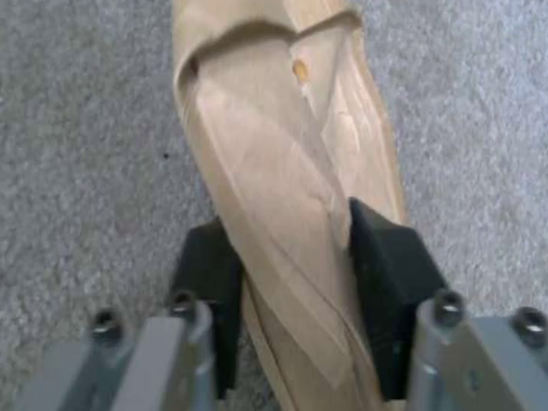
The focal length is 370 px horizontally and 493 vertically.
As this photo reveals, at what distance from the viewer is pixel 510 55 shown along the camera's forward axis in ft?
0.814

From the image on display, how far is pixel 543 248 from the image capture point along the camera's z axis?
24.7cm

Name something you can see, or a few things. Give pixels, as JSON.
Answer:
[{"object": "creased tan paper scrap", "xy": [278, 144]}]

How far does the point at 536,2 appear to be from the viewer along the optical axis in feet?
0.885

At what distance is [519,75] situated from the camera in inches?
9.84

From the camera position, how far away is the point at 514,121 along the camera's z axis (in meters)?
0.242
